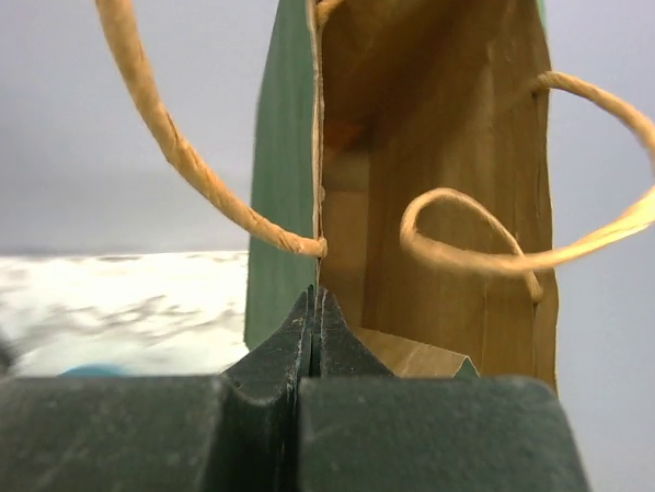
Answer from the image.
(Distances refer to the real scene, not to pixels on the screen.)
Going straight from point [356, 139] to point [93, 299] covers 20.5 in.
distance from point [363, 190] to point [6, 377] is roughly 18.5 in
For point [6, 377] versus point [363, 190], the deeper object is point [6, 377].
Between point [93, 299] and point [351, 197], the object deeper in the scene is point [93, 299].
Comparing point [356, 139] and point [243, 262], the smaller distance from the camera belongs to point [356, 139].
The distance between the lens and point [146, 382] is 1.4 in.
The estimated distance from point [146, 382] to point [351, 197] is 10.3 in.
